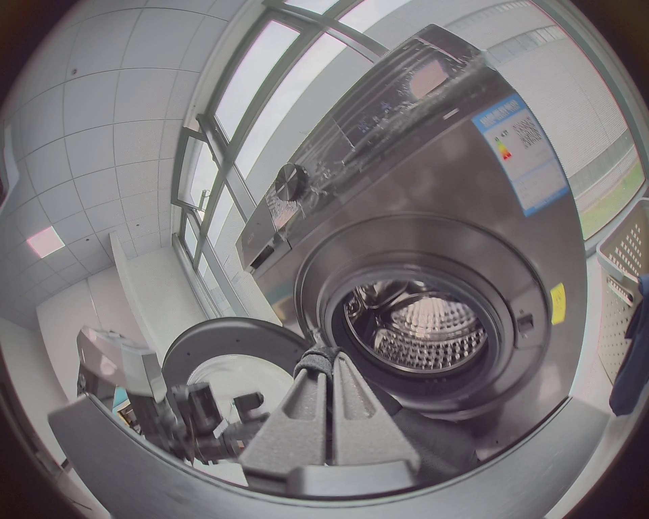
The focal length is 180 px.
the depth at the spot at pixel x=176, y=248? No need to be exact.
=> 126 inches
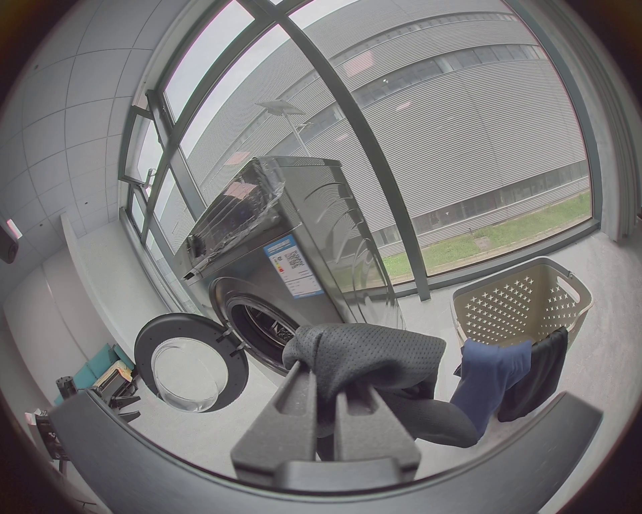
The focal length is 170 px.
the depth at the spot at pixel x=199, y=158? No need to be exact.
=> 49 inches
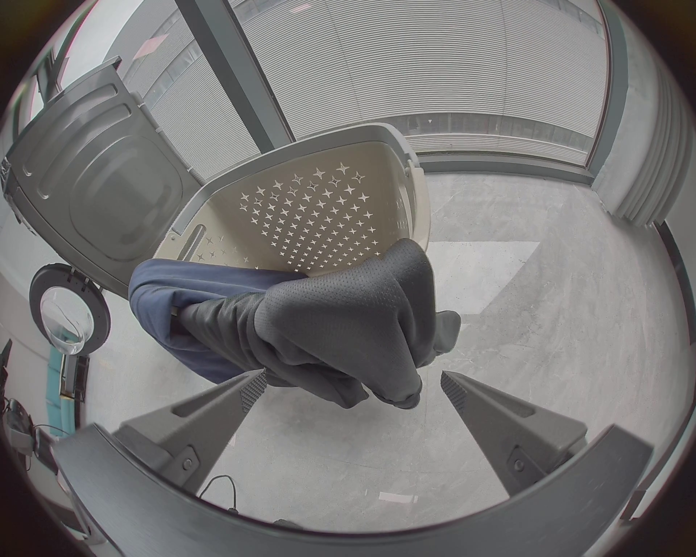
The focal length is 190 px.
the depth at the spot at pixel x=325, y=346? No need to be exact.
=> 4 inches
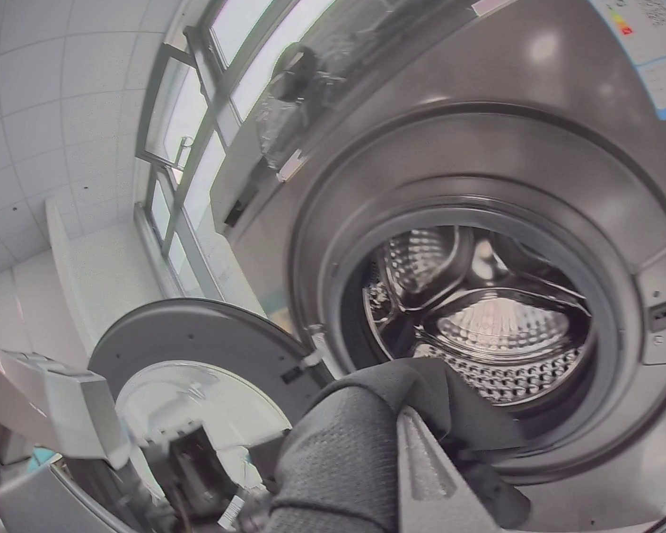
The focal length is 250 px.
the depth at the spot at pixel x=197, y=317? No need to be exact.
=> 12 inches
